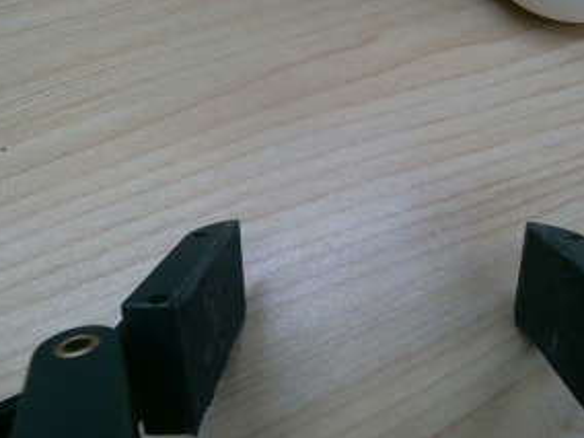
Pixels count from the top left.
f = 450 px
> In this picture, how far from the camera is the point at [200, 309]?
Around 0.070 metres.
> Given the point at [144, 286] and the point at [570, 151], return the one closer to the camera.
The point at [144, 286].
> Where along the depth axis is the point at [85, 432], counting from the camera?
Around 0.048 metres.
